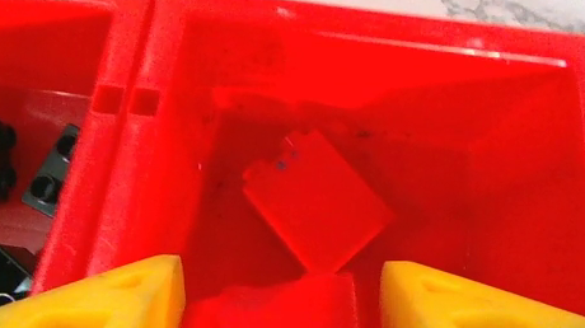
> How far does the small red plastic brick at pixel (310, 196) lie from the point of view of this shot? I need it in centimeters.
Roughly 16.0 centimeters.
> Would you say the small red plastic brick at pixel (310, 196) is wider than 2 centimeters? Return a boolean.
True
